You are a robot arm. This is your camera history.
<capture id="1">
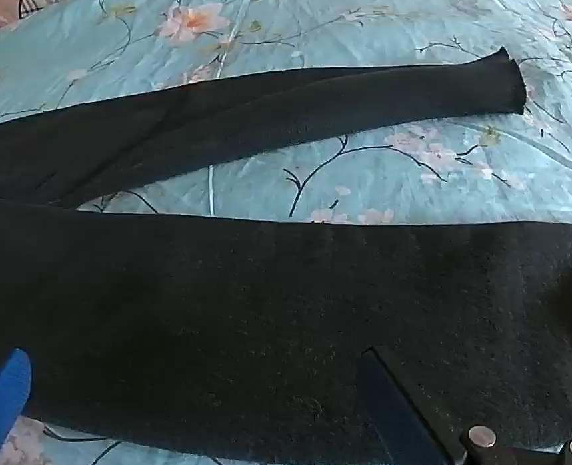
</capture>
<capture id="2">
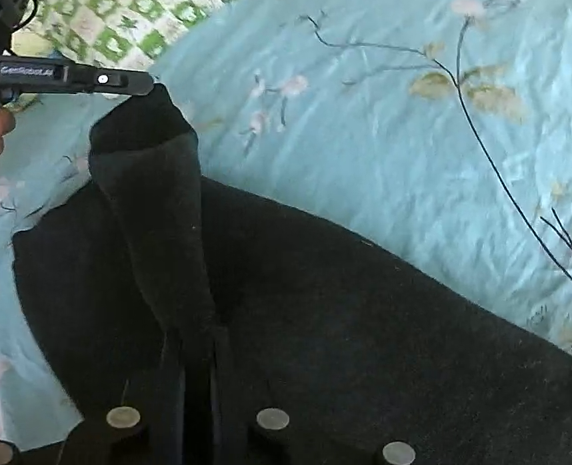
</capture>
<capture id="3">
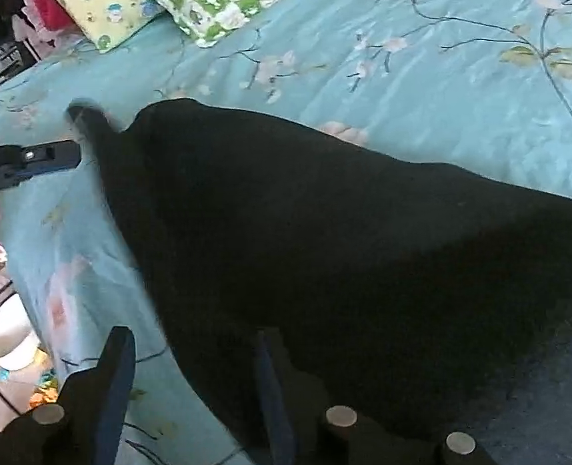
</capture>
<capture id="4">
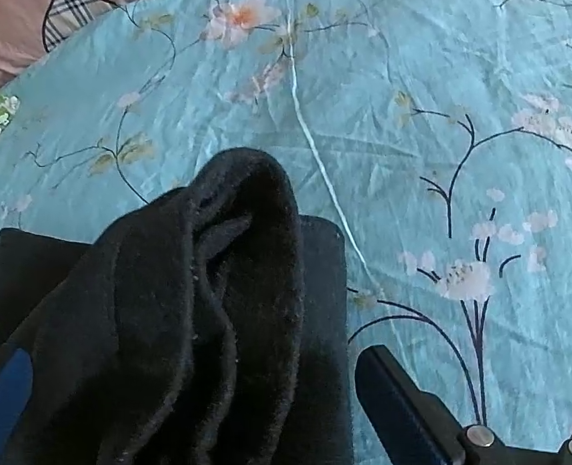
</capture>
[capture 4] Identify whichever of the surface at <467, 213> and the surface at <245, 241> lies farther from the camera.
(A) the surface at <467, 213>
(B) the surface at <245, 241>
A
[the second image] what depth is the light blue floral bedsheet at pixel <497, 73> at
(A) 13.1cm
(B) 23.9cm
B
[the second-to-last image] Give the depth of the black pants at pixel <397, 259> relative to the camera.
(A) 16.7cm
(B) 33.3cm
A
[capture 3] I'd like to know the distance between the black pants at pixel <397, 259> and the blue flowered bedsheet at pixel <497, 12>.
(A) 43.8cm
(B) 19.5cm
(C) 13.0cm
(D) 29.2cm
D
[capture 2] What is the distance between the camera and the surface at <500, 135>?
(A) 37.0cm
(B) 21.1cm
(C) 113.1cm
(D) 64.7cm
B
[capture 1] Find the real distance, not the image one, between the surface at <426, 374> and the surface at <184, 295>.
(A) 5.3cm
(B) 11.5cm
B
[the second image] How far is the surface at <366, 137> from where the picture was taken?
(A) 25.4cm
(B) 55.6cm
A
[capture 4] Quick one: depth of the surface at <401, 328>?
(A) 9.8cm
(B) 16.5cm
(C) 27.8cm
B
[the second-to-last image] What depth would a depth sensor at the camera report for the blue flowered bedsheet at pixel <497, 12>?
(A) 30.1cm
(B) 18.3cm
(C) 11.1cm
A
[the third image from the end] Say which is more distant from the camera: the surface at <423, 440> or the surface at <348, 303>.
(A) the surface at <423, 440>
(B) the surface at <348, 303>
B
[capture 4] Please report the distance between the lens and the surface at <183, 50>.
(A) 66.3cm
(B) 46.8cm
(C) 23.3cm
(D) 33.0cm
B
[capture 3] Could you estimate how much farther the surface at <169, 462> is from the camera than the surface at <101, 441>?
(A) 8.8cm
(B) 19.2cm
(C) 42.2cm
A
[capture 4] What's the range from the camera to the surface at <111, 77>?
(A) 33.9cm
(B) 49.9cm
B
